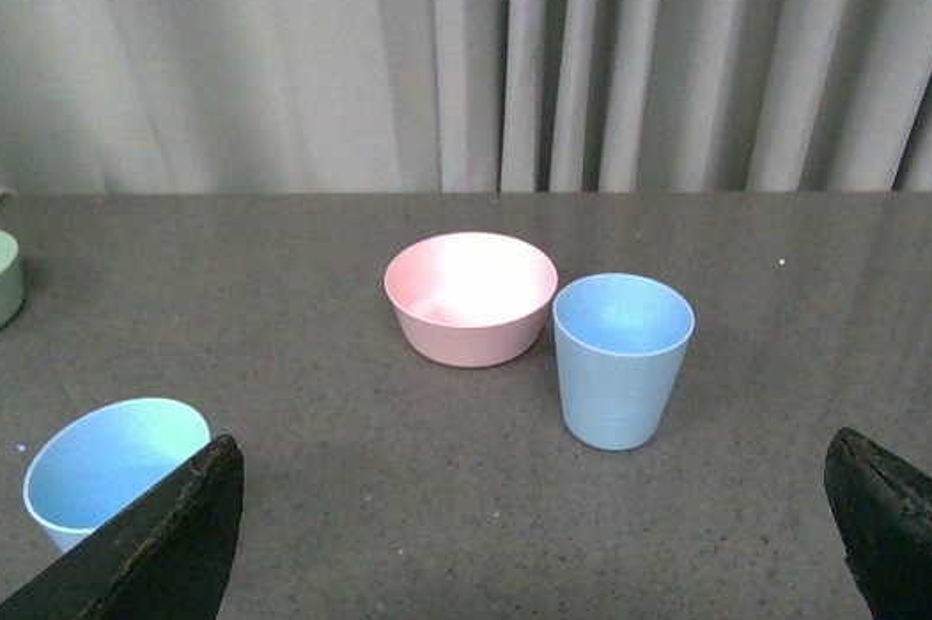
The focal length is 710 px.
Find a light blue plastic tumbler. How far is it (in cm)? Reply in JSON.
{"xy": [624, 325], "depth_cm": 42.8}
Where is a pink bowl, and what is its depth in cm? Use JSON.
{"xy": [470, 293], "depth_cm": 54.2}
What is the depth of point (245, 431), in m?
0.432
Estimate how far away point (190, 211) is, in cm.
68.6
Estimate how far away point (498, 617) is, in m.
0.328
